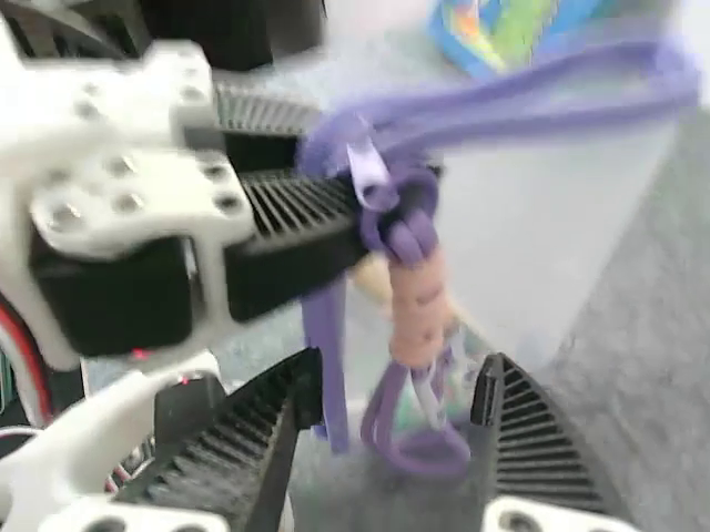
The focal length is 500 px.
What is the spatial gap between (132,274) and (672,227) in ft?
1.358

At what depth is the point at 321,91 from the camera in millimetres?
590

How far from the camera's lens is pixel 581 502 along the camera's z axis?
0.084 m

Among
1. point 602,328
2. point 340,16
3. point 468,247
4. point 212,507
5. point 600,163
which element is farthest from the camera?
point 340,16

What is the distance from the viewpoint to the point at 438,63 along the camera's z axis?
0.601 metres

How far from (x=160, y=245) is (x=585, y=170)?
0.433 metres

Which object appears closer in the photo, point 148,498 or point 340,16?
point 148,498

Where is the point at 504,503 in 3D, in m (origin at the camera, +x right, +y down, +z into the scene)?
(0.022, 0.037, 0.079)

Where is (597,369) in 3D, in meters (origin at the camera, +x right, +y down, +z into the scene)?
(0.148, 0.066, 0.320)

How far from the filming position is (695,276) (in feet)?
1.182

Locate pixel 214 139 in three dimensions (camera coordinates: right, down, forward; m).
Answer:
(-0.040, -0.034, 0.132)

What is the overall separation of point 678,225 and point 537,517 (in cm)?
39.3

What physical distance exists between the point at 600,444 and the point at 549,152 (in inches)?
11.03

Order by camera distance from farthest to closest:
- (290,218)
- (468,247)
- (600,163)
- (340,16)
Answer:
(340,16), (600,163), (468,247), (290,218)

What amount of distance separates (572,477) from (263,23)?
131.2 centimetres

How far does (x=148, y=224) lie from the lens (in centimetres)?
9.0

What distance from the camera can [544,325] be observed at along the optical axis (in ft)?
1.134

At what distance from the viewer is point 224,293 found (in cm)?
10.6

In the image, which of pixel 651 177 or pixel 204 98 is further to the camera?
pixel 651 177

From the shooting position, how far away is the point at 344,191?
5.01 inches

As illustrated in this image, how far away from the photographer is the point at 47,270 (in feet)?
0.285

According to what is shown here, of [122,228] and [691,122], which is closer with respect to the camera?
[122,228]
